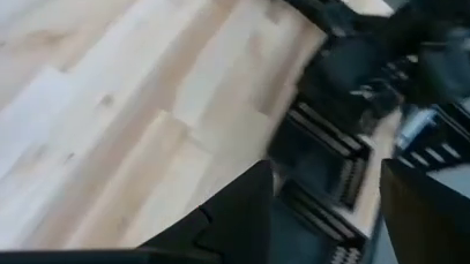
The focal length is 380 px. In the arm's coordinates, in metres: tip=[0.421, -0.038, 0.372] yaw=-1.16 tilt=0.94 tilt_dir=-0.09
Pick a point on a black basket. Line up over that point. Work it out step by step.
Black basket: at (318, 244)
Spot straight below the gripper: (111, 255)
Error right in the picture: about 0.262 m
Error up in the picture: about 0.025 m
Picture right, in the arm's axes = (cos(yaw), sin(yaw)) = (cos(-1.16), sin(-1.16)) = (0.399, -0.917)
Picture up, in the arm's axes = (-sin(yaw), cos(yaw)) = (0.917, 0.399)
Move = error right * picture right + error up * picture up = 0.262 * (0.399, -0.917) + 0.025 * (0.917, 0.399) = (0.127, -0.230) m
New position = tip + move = (0.421, -0.038) + (0.127, -0.230) = (0.548, -0.268) m
Length of the move = sqrt(0.127^2 + (-0.230)^2) = 0.263 m
Lined up before the move (within 0.02 m)? 0.263 >= 0.02, so no
